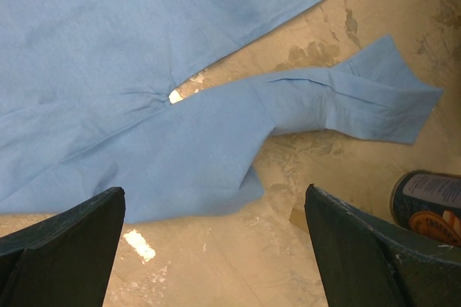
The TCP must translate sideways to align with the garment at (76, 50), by 123 millimeters left.
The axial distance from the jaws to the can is 82 millimeters.
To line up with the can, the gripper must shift right.
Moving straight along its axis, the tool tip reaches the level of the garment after 164 millimeters.
